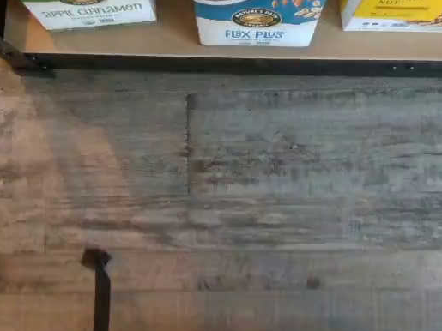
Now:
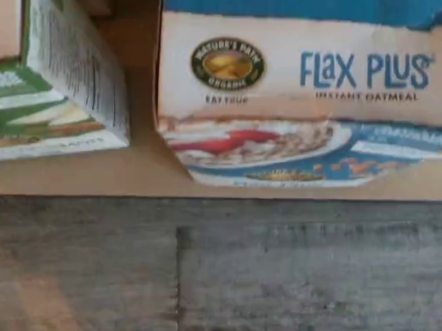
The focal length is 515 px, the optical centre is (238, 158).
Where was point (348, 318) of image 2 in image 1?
[307, 155]
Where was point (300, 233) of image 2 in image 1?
[273, 98]
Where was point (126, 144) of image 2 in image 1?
[154, 18]
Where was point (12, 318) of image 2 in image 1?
[71, 155]
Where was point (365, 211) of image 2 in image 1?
[319, 83]
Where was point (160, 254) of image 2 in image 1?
[175, 112]
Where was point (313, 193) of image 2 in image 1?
[279, 53]
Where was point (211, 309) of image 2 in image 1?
[211, 149]
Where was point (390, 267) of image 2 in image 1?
[336, 120]
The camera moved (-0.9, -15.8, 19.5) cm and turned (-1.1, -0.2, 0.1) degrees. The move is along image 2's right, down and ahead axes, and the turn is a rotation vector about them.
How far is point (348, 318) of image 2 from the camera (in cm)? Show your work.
Same point in image 1: (307, 155)
Lens distortion: small
Without the rotation = (307, 155) rotated by (1.1, 0.2, -0.1) degrees = (309, 145)
Parallax in y = 145 − 318 = -173 px
Pixels from centre = 145 − 158 = -13 px
Depth = (focal length × move down − pixels from centre × move ahead) / parallax = (515 × (-15.8) − (-13) × 19.5) / (-173) = (-8137 − (-253.5)) / (-173) = -7883.5 / (-173) = 45.6 cm
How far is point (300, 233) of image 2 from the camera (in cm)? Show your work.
Same point in image 1: (273, 98)
Lens distortion: small
Without the rotation = (273, 98) rotated by (1.1, 0.2, -0.1) degrees = (275, 88)
Parallax in y = 88 − 233 = -145 px
Pixels from centre = 88 − 158 = -70 px
Depth = (focal length × move down − pixels from centre × move ahead) / parallax = (515 × (-15.8) − (-70) × 19.5) / (-145) = (-8137 − (-1365)) / (-145) = -6772 / (-145) = 46.7 cm
